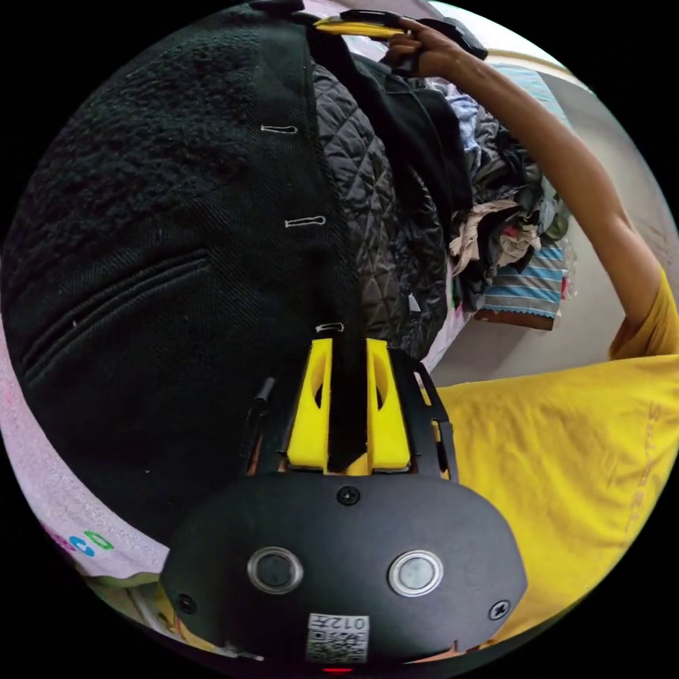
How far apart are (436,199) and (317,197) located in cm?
27.7

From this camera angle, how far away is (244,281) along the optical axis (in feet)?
0.419

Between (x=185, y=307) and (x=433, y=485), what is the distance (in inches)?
6.04

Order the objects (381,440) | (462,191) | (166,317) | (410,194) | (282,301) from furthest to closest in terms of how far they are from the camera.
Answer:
(462,191) → (410,194) → (282,301) → (166,317) → (381,440)

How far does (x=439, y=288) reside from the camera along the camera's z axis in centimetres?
37.7

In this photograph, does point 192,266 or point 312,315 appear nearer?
point 192,266

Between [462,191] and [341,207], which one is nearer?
[341,207]

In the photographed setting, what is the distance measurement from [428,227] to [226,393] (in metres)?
0.374

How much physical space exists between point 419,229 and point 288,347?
30.1cm

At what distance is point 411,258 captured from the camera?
0.324 m

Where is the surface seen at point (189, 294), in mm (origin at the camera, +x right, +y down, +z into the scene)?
(-97, -32, 103)

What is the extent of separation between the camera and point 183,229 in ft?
0.287

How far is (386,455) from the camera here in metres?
0.062

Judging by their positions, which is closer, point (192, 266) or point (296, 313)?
point (192, 266)

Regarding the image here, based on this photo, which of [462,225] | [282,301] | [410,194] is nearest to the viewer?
[282,301]

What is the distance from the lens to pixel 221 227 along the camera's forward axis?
4.14 inches

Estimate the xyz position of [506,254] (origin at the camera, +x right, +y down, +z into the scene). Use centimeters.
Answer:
(90.1, -49.2, 79.0)

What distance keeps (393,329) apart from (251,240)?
238mm

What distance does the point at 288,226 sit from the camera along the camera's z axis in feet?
0.451

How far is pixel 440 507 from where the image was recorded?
41 millimetres

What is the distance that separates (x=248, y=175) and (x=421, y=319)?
372mm

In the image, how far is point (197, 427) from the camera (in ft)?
0.392

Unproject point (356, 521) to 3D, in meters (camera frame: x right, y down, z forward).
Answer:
(0.004, 0.047, 0.040)
